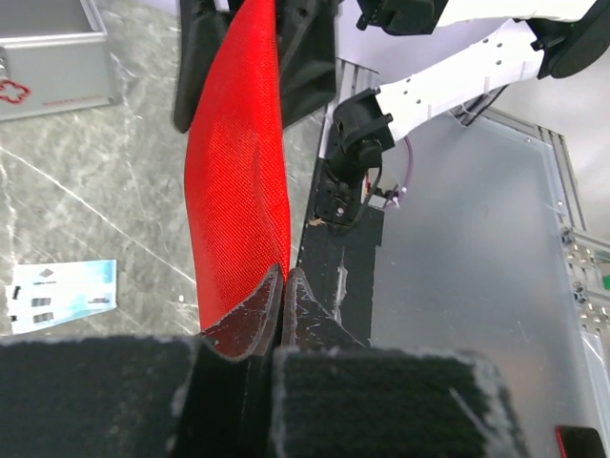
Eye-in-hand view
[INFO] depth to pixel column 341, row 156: 21.9 in
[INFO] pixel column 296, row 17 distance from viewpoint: 8.3 in
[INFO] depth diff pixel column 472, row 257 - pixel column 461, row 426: 23.4 in
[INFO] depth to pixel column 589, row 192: 37.8 in
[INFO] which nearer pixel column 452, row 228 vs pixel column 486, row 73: pixel column 486, row 73
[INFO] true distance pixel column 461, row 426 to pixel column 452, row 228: 25.9 in
